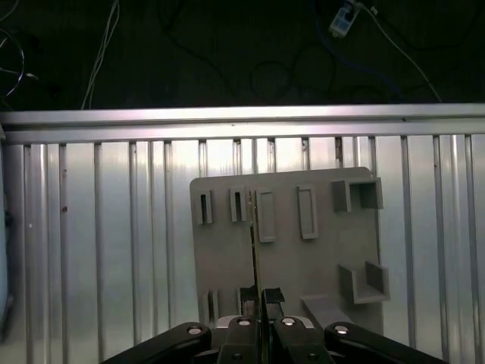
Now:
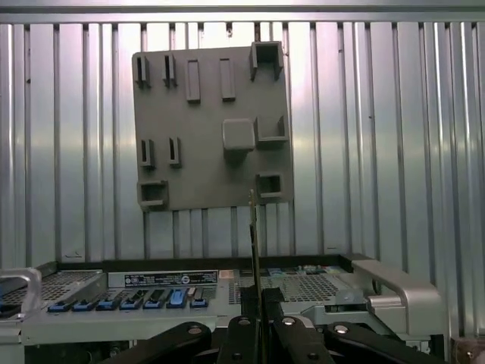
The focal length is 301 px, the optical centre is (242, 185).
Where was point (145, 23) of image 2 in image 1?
[204, 139]
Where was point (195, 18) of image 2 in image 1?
[264, 133]
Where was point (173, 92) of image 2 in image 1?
[242, 229]
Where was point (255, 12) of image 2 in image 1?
[337, 125]
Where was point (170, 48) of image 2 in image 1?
[236, 172]
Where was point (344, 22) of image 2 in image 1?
[441, 135]
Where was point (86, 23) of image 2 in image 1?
[134, 141]
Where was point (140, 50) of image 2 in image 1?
[199, 173]
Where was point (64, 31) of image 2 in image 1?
[106, 149]
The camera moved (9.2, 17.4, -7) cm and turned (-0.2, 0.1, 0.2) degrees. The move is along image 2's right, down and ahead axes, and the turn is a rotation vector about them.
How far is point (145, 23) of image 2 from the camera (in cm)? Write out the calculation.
Same point in image 1: (204, 139)
Lens distortion: small
Without the rotation = (204, 139) rotated by (0.2, -0.1, -0.2) degrees = (203, 138)
Disparity in y = 138 - 23 = 115 px
Pixels from centre = 138 - 185 = -47 px
Depth = (focal length × move down - pixels from centre × move ahead) / disparity = (301 × 17.4 - (-47) × (-7)) / 115 = (5237.4 - 329) / 115 = 4908.4 / 115 = 42.7 cm
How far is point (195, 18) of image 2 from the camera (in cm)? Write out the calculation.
Same point in image 1: (264, 133)
Lens distortion: small
Without the rotation = (264, 133) rotated by (0.2, -0.1, -0.2) degrees = (263, 132)
Disparity in y = 132 - 18 = 114 px
Pixels from centre = 132 - 185 = -53 px
Depth = (focal length × move down - pixels from centre × move ahead) / disparity = (301 × 17.4 - (-53) × (-7)) / 114 = (5237.4 - 371) / 114 = 4866.4 / 114 = 42.7 cm
